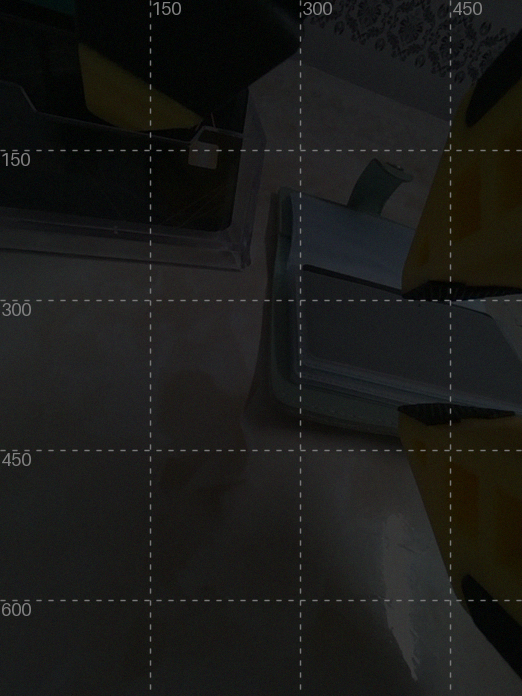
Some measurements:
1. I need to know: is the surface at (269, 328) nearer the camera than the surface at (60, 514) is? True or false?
False
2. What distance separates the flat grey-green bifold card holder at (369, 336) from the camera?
The depth is 14.5 centimetres.
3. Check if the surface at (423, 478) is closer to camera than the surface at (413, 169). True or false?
True
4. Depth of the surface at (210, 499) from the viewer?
Its depth is about 10.3 centimetres.
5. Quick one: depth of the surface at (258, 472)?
11.2 centimetres.
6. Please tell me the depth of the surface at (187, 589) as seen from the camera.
Close to 8.8 centimetres.
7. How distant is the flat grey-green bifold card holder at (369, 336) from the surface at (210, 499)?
Looks like 7.6 centimetres.
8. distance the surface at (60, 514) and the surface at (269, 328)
Straight line: 9.0 centimetres.
